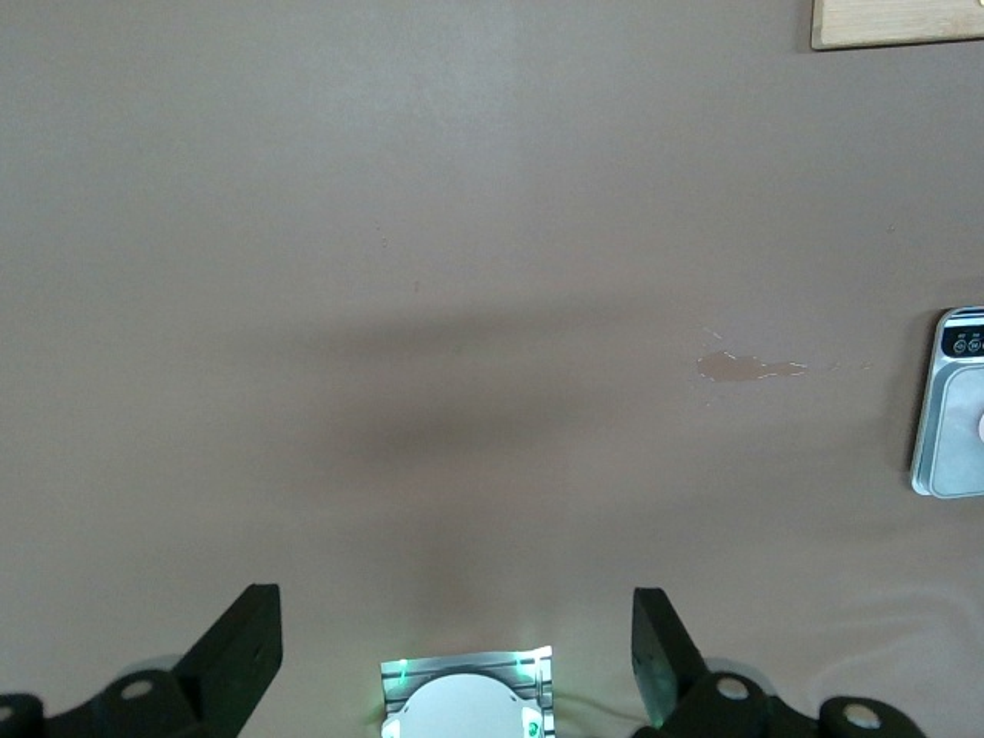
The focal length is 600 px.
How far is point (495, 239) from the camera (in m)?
0.533
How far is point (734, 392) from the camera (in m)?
0.596
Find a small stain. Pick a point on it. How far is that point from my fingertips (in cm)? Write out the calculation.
Where the fingertips would meet: at (459, 601), depth ≈ 16.4 cm
Small stain: at (718, 368), depth ≈ 58.7 cm
Forward = object depth - fingertip depth = 58.7 - 16.4 = 42.3 cm
Right of the fingertips ≈ 22.9 cm
Down from the fingertips ≈ -7.0 cm
Straight-line distance = √(forward² + right² + down²) = √(42.3² + 22.9² + (-7.0)²) = 48.6 cm
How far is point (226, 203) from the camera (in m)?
0.509
